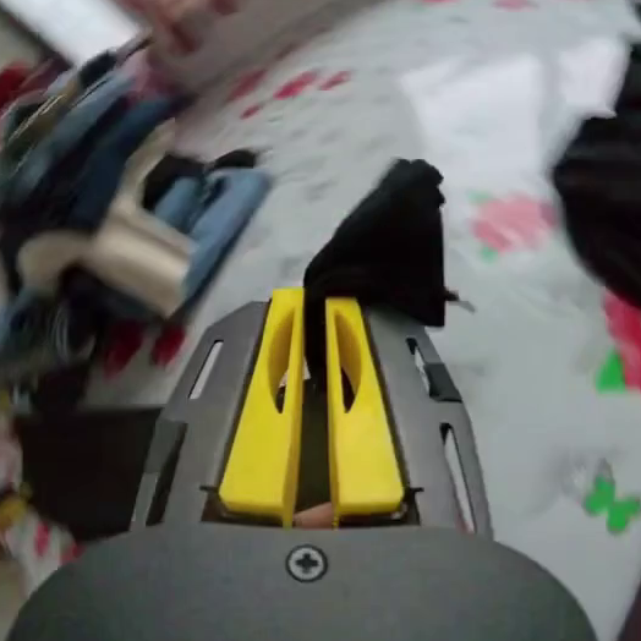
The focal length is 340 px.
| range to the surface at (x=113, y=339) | 690 mm |
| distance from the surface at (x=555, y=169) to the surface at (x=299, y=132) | 583 mm |
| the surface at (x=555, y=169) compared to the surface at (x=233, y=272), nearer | the surface at (x=555, y=169) |
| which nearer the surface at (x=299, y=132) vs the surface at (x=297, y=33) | the surface at (x=299, y=132) |
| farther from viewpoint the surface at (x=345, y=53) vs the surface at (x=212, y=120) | the surface at (x=212, y=120) |
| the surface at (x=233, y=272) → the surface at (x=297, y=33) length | 1473 mm |
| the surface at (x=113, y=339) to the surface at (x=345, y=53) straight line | 1040 mm |
